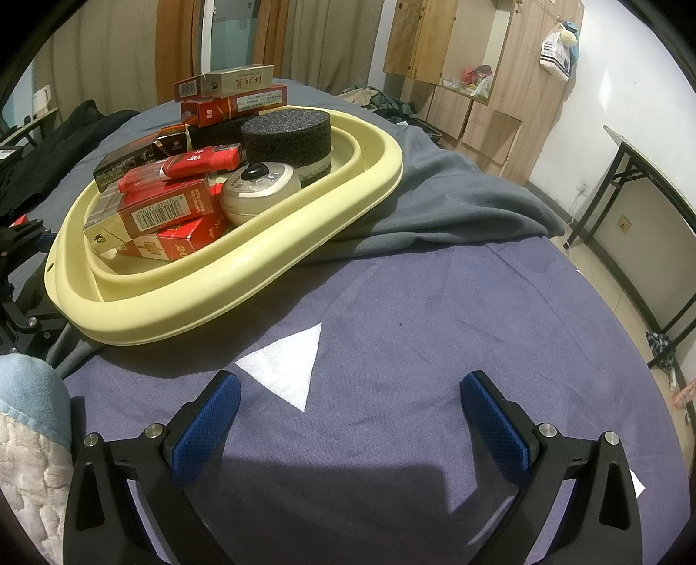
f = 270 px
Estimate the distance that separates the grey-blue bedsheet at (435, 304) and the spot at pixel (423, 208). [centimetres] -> 6.9 cm
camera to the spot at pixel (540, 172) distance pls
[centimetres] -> 130.1 cm
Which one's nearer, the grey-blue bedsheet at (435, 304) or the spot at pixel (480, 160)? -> the grey-blue bedsheet at (435, 304)
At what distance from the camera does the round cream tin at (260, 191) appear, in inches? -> 5.3 in
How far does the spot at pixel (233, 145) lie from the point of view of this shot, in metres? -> 0.133 m
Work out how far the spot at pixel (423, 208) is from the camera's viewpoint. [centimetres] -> 17.1 cm
